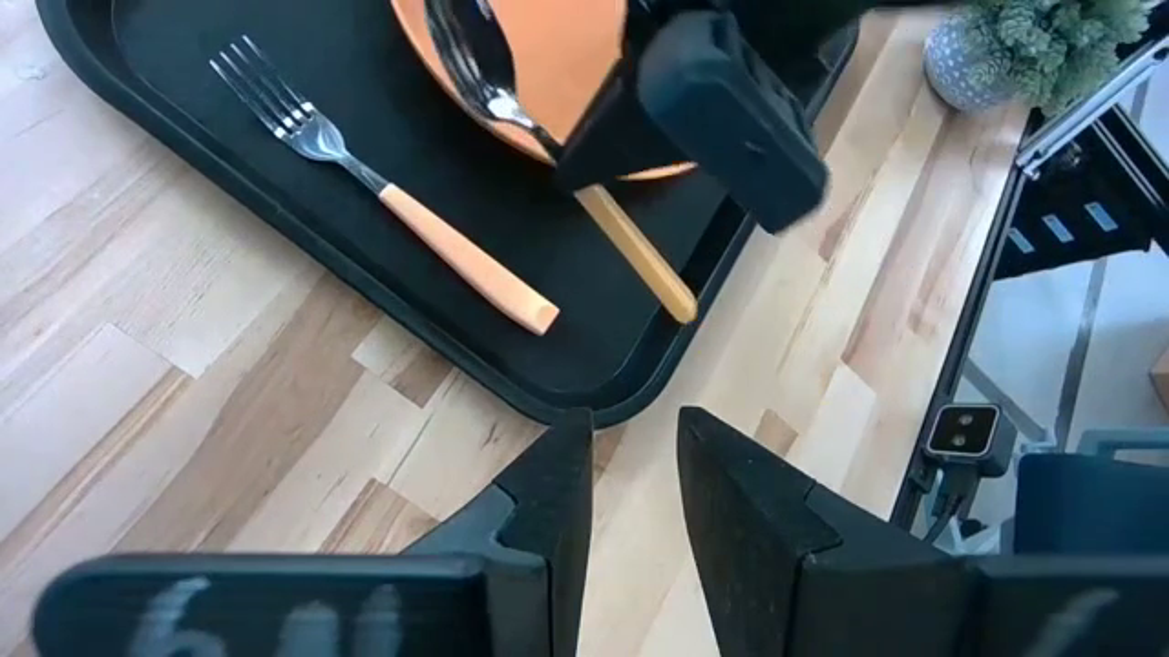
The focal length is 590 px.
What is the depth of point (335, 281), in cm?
29.5
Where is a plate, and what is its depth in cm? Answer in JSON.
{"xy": [561, 33], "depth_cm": 37.1}
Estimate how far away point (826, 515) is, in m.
0.067
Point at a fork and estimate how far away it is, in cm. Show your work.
Position in the image: (282, 108)
Edges: (221, 51), (542, 333)
Span in the image = sqrt((542 - 221)**2 + (333 - 51)**2) = 427 px
Real span ~ 21.2 cm
Distance = focal length * real span / span in the image = 590 * 21.2 / 427 = 29.3 cm
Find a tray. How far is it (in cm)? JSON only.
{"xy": [136, 44], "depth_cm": 27.3}
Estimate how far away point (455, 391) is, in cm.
31.1
